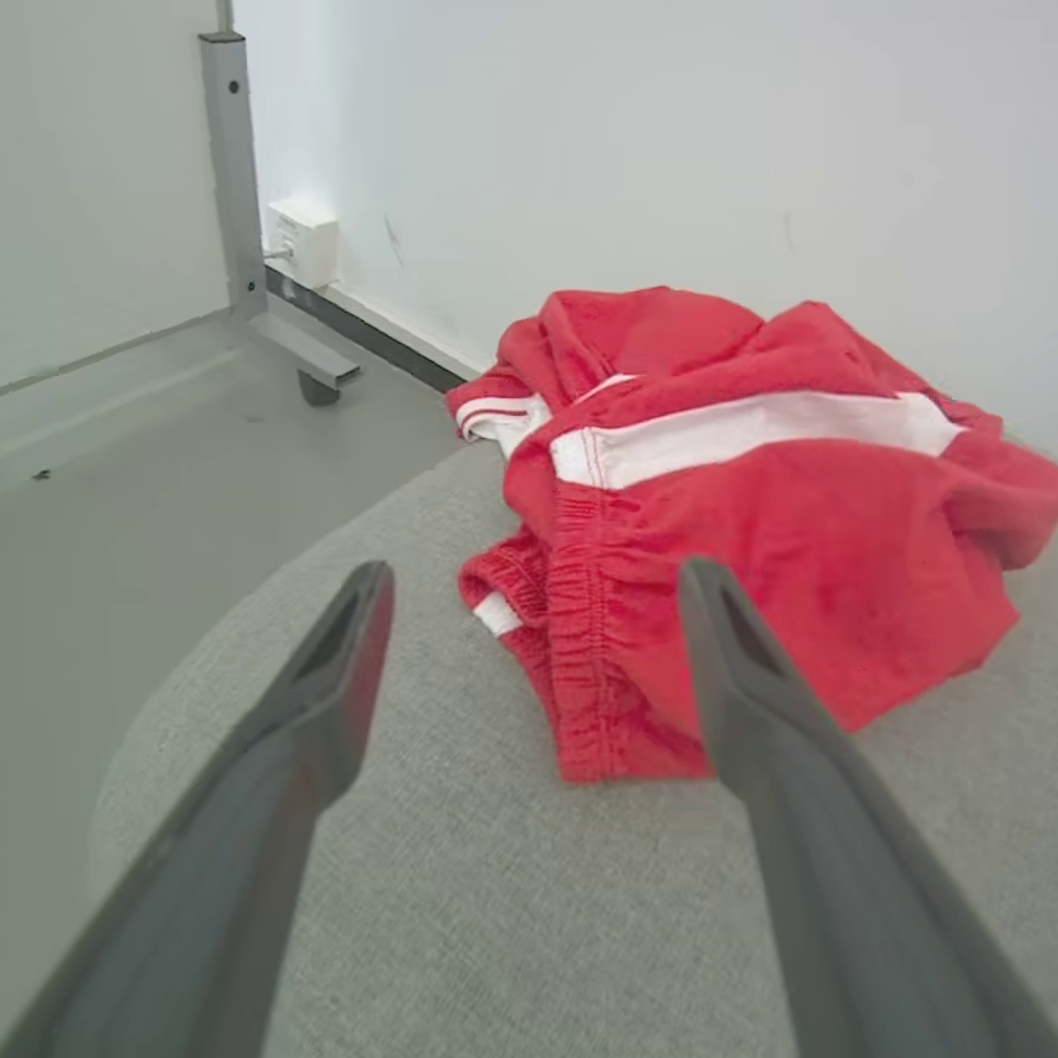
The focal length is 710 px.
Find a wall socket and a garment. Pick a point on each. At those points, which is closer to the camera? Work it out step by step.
Wall socket: at (303, 237), depth ≈ 88.4 cm
Garment: at (722, 435), depth ≈ 24.1 cm
Compare the depths: 24.1 < 88.4
Closer to the camera: garment
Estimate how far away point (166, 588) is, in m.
0.691
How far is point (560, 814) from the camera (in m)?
0.224
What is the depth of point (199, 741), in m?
0.243
